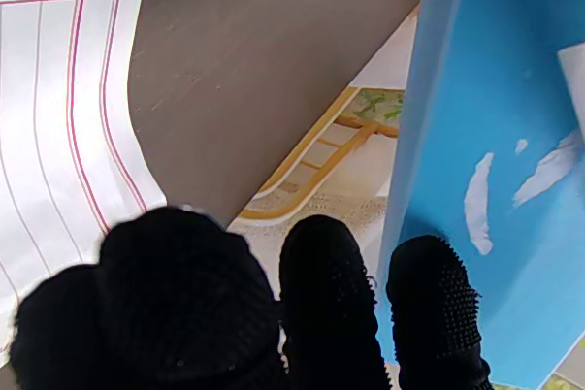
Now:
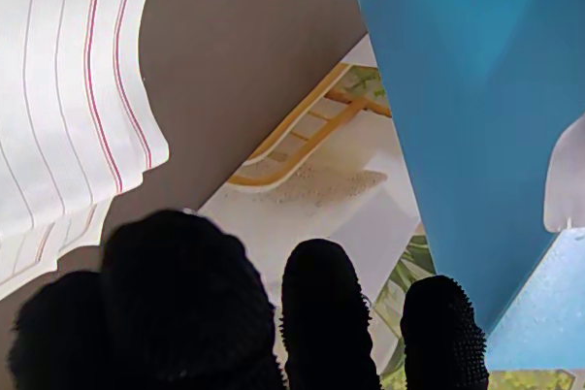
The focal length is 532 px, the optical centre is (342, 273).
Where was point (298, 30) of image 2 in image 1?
[300, 59]
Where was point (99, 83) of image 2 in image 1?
[85, 143]
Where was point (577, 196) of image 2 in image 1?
moved
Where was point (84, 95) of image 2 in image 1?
[70, 157]
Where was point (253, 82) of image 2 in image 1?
[257, 116]
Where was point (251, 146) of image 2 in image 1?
[260, 178]
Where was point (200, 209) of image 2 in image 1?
hidden
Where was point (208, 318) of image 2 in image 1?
on the gripper
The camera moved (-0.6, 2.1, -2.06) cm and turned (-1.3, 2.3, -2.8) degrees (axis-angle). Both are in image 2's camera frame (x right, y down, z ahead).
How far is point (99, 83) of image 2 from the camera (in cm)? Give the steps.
In image 1: (85, 143)
Lens distortion: small
Corrected for the turn = (85, 143) rotated by (1.3, -2.3, 2.8) degrees = (64, 114)
Disparity in x = 64 - 99 = -35 px
Pixels from centre = 64 - 342 = -278 px
Depth = (focal length * move right - pixels from centre * move ahead) / disparity = (532 * (-0.6) - (-278) * (-2.06)) / (-35) = (-319.2 - 572.68) / (-35) = -891.88 / (-35) = 25.5 cm
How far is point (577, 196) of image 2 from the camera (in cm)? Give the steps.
In image 1: it moved, so can't triangulate
Depth: about 11.1 cm
